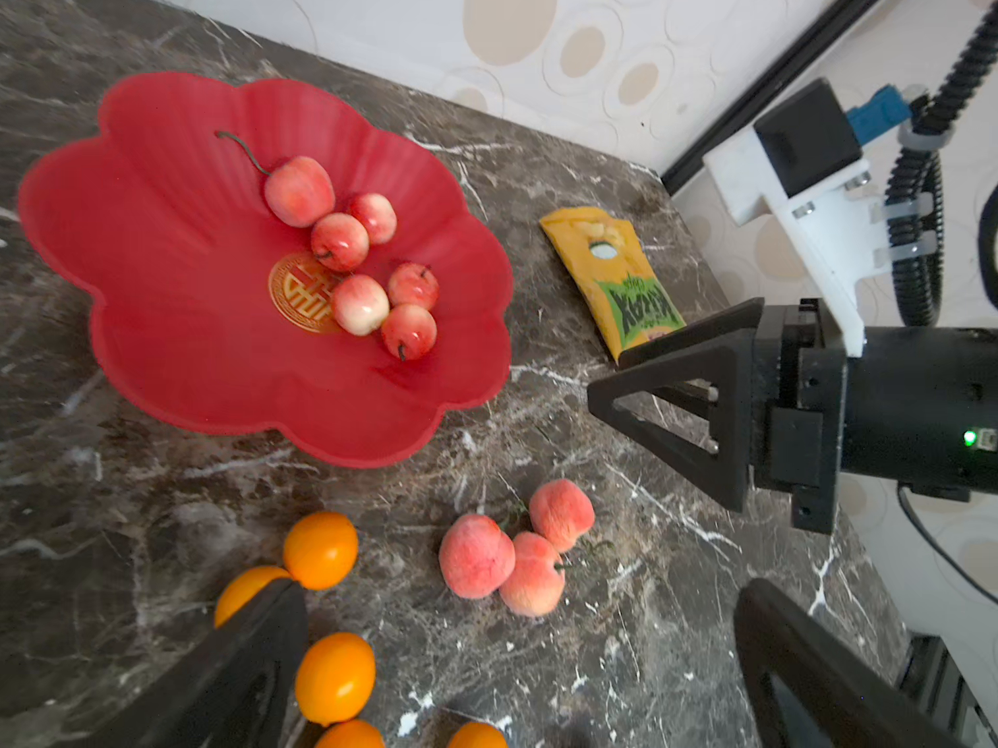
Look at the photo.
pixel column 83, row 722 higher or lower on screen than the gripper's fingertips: Lower.
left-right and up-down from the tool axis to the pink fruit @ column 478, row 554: 2 centimetres left and 11 centimetres down.
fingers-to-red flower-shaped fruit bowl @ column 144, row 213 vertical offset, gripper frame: 4 centimetres up.
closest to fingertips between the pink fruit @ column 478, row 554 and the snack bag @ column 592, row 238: The pink fruit.
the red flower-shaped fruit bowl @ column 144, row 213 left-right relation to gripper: Left.
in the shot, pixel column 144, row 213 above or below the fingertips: Above.
